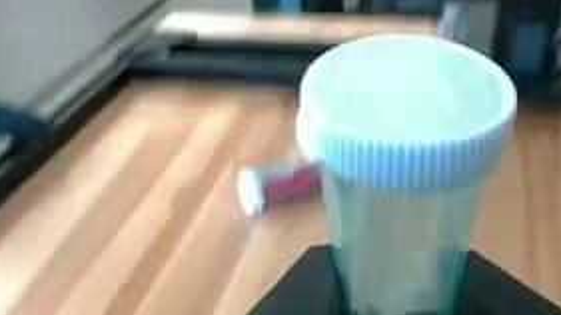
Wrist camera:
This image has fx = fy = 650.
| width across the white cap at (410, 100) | 2.4 cm |
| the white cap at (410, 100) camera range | 7.5 cm |
